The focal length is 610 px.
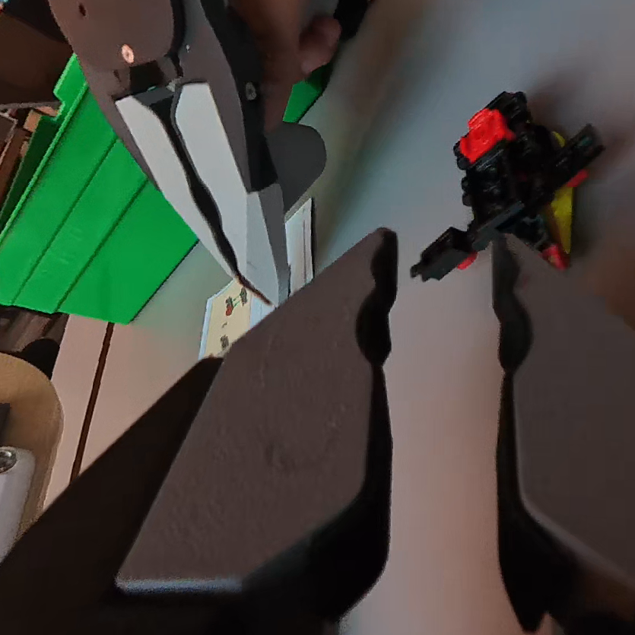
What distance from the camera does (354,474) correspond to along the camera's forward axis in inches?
3.04

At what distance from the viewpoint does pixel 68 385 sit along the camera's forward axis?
626mm

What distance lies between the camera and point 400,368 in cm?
21.1

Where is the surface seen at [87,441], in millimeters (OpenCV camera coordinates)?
(-158, 89, 505)

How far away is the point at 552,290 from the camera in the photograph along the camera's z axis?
0.102 meters

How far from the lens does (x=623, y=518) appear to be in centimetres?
6.5

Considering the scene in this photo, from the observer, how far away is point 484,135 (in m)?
0.172

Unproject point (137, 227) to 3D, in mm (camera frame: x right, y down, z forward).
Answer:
(-108, -61, 431)

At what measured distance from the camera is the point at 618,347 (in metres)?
0.088

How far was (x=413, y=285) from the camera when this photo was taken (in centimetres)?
21.9

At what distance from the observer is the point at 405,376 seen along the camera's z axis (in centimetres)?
20.7
